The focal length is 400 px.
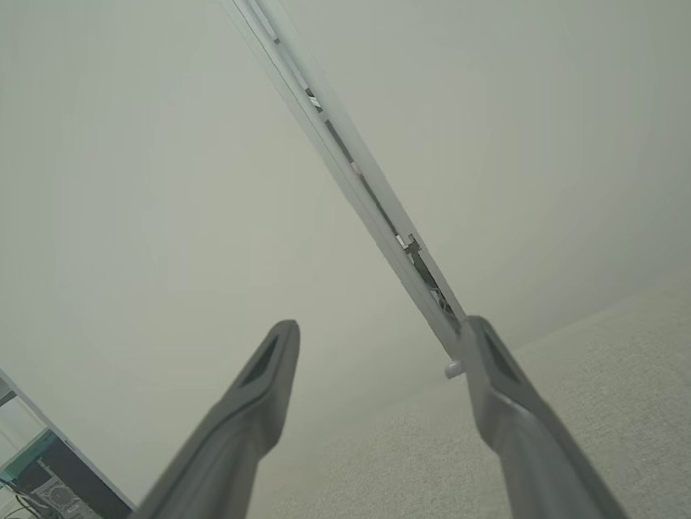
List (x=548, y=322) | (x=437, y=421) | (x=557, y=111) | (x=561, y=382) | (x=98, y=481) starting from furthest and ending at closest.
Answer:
(x=98, y=481) > (x=548, y=322) > (x=557, y=111) > (x=437, y=421) > (x=561, y=382)

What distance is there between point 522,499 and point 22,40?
38.83 inches

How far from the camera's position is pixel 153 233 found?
31.53 inches

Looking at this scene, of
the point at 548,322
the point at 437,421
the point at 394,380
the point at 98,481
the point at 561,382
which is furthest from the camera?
the point at 98,481

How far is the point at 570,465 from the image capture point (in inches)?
2.45

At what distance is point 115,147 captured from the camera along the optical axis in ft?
2.512

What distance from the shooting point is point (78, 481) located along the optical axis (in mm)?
1393

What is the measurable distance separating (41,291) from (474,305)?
900mm

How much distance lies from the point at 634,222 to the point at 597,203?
68 mm

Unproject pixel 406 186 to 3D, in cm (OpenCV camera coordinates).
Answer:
(10.4, -12.4, 68.8)

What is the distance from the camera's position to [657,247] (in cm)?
61.3

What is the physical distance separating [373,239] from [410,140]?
0.578ft

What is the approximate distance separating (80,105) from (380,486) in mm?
798

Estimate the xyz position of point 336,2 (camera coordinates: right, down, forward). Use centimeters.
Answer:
(-1.2, -38.4, 63.3)

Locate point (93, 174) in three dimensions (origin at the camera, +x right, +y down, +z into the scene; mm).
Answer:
(-467, -155, 789)

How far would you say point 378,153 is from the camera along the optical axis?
686 mm

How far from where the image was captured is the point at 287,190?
28.63 inches

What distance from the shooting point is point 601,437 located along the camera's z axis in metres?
0.265

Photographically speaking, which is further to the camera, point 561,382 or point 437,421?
point 437,421

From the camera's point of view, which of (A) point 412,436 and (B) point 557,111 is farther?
(B) point 557,111

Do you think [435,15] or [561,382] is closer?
[561,382]

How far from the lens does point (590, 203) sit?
62.3cm

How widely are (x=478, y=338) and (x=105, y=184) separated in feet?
2.819
